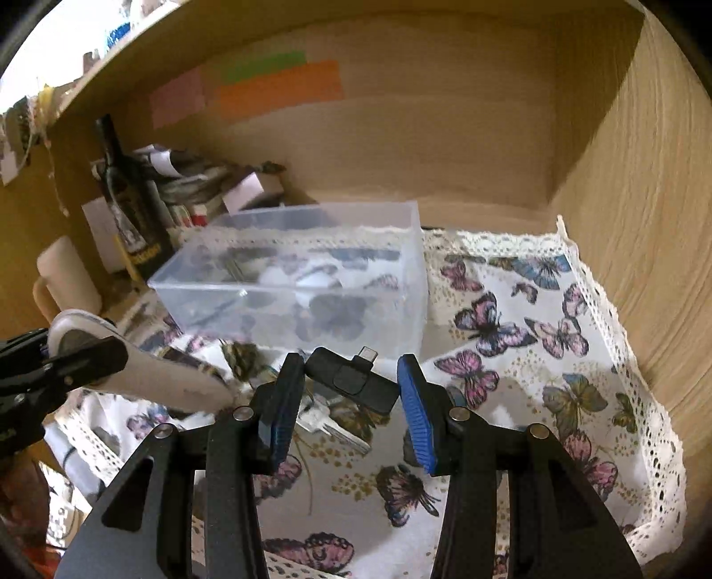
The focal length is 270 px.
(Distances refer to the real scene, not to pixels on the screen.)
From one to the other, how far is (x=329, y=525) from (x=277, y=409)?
0.374ft

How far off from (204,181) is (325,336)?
0.956 ft

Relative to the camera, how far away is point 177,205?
342 millimetres

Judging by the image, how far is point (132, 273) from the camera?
381 mm

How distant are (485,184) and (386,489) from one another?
0.398 m

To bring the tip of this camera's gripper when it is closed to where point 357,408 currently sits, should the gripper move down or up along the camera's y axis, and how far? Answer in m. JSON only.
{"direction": "down", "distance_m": 0.047}

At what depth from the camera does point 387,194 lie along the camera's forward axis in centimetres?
40.0

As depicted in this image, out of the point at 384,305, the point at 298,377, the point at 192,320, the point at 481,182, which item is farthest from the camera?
the point at 481,182

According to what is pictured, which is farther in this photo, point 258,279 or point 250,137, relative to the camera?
point 250,137

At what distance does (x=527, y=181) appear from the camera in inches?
12.76

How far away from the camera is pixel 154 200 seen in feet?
1.055

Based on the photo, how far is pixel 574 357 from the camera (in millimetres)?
190

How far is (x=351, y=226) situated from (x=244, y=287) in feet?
0.646

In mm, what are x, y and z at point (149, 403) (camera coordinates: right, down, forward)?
(-191, 103, 197)

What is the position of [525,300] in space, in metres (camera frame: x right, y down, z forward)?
(0.190, 0.005, 0.252)

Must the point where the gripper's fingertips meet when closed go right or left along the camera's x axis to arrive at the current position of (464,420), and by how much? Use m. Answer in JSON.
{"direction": "right", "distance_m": 0.034}

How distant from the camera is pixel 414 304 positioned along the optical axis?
176 millimetres

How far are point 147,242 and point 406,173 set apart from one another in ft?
1.314

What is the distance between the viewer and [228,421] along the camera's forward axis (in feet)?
0.233

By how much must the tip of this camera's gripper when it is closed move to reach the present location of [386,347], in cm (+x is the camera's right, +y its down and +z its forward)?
(2.8, 0.4, 8.3)

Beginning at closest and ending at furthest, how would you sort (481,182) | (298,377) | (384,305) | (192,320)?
(298,377) < (384,305) < (192,320) < (481,182)

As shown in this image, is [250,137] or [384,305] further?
[250,137]

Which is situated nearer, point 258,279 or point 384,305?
point 384,305

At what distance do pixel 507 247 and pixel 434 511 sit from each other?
31.5cm

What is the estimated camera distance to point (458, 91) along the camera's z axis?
273 millimetres

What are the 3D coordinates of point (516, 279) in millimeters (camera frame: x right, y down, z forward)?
(199, -19, 283)

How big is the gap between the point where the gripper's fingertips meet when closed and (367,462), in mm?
80
